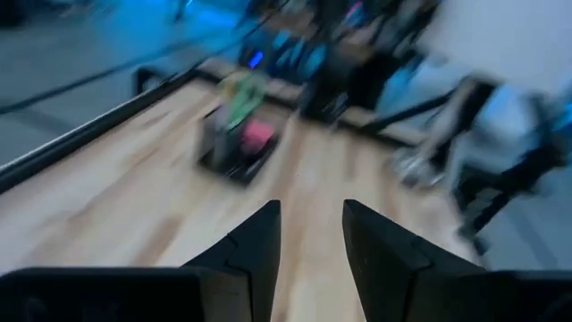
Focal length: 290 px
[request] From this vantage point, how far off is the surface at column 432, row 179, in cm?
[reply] 66.9 centimeters
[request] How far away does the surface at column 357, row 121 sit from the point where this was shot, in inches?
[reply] 33.2 inches
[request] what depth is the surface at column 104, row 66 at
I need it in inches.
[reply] 100.0 inches
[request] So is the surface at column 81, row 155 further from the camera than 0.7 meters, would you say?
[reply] no
